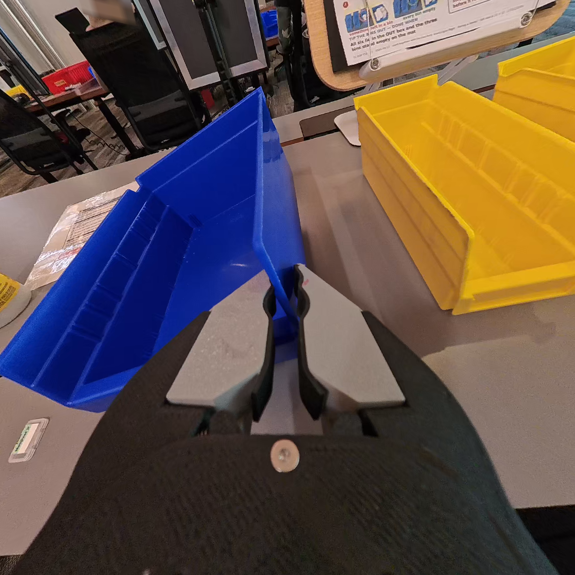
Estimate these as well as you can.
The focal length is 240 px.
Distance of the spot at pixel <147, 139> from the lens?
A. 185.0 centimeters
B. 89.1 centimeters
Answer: A
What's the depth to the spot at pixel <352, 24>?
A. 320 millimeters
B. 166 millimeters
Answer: A
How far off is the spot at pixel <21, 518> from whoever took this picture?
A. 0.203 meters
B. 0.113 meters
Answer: A
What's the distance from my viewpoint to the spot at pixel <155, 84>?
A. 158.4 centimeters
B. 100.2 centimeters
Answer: A
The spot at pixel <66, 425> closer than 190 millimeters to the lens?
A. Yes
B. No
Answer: B
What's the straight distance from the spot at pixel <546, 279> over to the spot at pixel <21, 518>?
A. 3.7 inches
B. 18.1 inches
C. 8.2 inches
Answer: B
